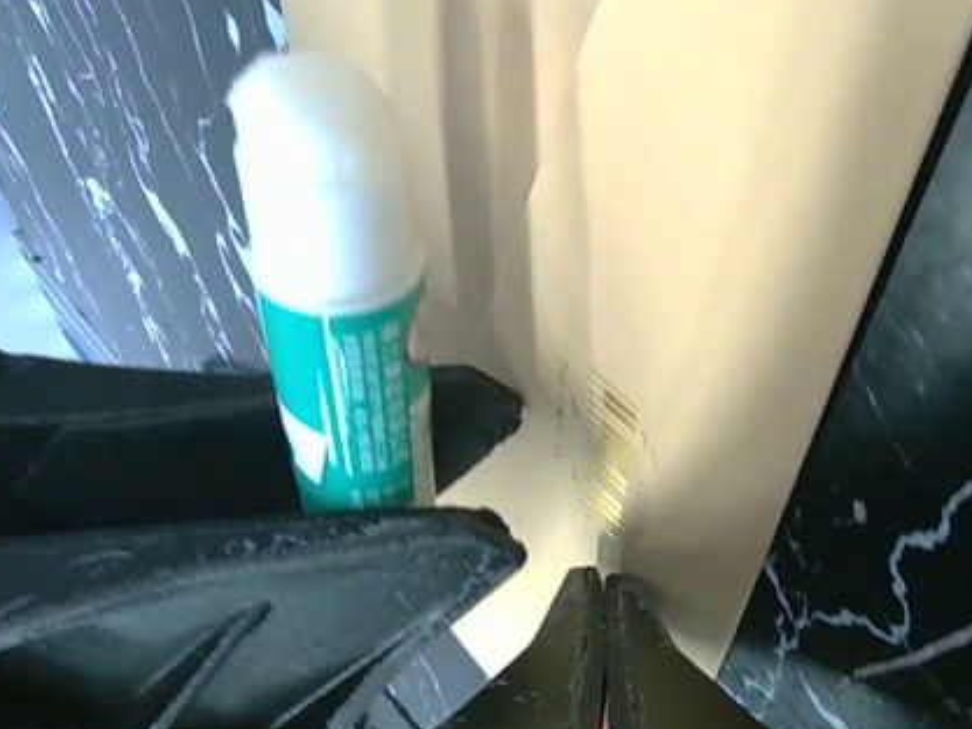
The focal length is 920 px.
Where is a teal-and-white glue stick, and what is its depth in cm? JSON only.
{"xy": [339, 257], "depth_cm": 9.4}
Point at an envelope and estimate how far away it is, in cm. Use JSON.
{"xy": [670, 105], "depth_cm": 9.0}
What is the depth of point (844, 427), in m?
0.094
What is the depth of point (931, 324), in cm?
8.0
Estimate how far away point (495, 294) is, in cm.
13.5
